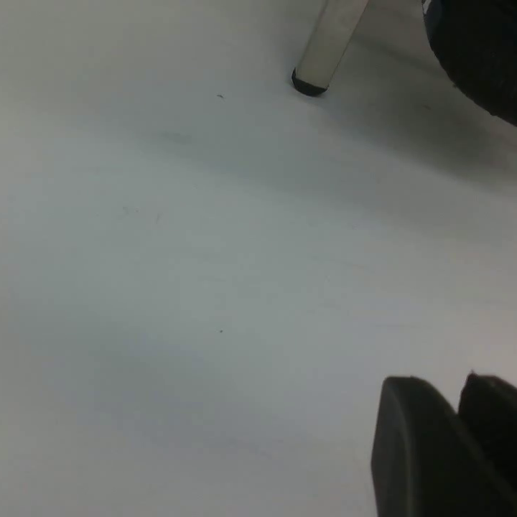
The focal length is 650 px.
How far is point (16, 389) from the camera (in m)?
0.21
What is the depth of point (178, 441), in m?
0.22
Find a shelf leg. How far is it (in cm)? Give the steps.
Position in the image: (328, 43)
Endpoints: (309, 35), (345, 51)
Apparent size = sqrt((345 - 309)**2 + (51 - 35)**2) = 39 px
Real size ~ 2.2 cm
Depth = focal length * real size / apparent size = 650 * 2.2 / 39 = 36.7 cm
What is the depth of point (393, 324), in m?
0.29
